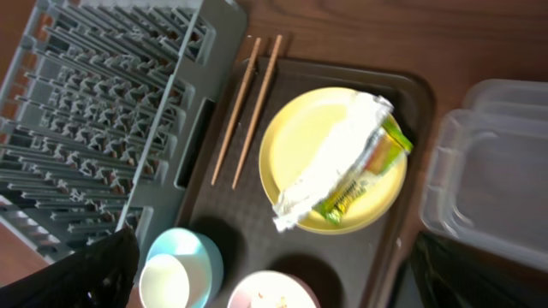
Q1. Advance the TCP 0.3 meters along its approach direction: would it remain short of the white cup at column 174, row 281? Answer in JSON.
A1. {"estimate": false}

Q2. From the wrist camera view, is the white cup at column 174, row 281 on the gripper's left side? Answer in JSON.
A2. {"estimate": true}

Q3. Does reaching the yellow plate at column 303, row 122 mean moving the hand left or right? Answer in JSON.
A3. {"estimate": "right"}

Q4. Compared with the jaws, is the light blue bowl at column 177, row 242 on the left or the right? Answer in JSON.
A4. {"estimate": "left"}

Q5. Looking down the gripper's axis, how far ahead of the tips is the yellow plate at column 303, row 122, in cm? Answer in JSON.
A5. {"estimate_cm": 29.7}

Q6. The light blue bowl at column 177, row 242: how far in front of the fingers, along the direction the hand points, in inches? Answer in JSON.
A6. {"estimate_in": 9.3}

